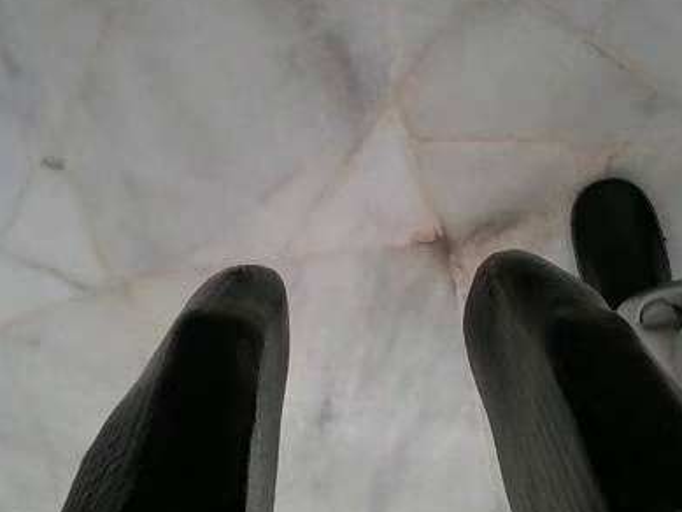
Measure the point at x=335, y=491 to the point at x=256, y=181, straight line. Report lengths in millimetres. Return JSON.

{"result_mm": 334}

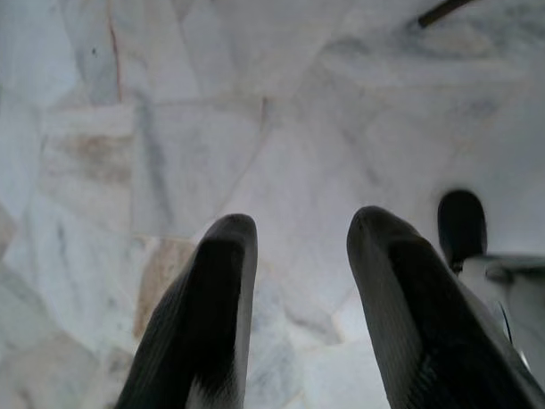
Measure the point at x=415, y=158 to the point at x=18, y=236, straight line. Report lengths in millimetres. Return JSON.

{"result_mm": 1078}

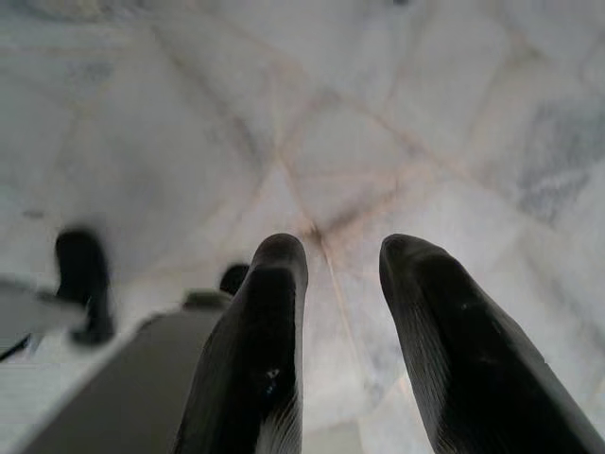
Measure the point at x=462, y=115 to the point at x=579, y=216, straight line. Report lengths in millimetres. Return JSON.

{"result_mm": 272}

